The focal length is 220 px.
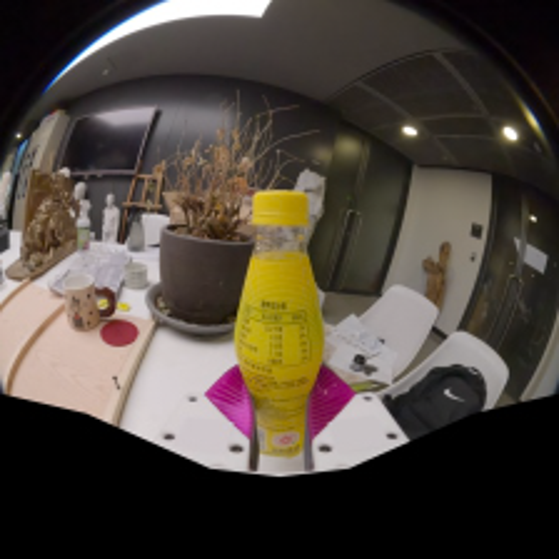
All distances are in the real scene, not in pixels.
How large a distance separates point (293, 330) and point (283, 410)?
0.055m

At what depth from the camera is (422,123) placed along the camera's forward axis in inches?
66.49

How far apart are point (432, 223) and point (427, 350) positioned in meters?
2.105

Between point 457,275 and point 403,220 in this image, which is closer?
point 457,275

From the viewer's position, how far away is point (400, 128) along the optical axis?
214.9 centimetres

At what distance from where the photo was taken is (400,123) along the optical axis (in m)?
2.010

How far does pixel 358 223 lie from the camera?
3172mm

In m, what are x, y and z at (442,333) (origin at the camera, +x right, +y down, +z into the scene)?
(2.537, 0.846, 2.598)

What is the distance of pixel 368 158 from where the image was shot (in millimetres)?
2834

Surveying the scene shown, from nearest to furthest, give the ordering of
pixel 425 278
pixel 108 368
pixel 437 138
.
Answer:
1. pixel 108 368
2. pixel 437 138
3. pixel 425 278

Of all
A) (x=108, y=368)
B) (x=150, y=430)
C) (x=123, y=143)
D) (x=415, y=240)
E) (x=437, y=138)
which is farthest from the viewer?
(x=415, y=240)

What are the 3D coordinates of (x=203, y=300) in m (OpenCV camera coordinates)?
(-0.157, 0.045, 0.429)

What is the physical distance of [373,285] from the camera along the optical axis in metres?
3.741

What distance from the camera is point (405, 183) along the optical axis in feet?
10.517

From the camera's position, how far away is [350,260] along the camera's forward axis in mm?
3378

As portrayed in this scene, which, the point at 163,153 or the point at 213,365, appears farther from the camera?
the point at 163,153

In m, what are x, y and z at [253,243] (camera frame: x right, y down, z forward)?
(-0.058, -0.077, 0.468)

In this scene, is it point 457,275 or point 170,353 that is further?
point 457,275

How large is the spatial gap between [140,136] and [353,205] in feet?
10.074

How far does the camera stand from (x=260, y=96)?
77.99 inches

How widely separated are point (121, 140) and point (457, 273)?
16.018 feet

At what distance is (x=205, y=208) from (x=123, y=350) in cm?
34.0

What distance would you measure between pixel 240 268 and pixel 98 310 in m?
0.342
